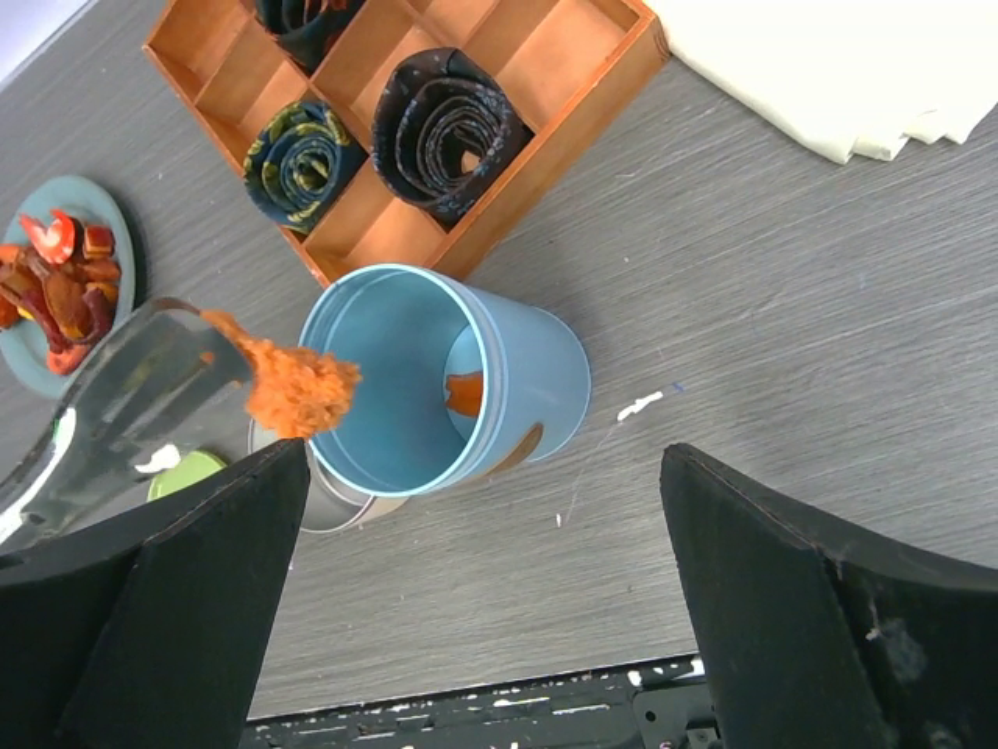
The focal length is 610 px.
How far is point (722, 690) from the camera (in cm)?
10.9
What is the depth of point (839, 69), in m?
0.320
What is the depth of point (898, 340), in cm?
32.3
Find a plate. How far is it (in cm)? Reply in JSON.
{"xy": [78, 195], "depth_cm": 58.6}
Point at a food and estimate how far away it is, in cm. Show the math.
Position in the image: (303, 389)
Edge pixels: (253, 418), (280, 348)
Span in the image = sqrt((280 - 253)^2 + (418 - 348)^2) = 75 px
Actual span: about 2.9 cm
Distance from the camera = focal length * actual span / span in the image = 610 * 2.9 / 75 = 23.6 cm
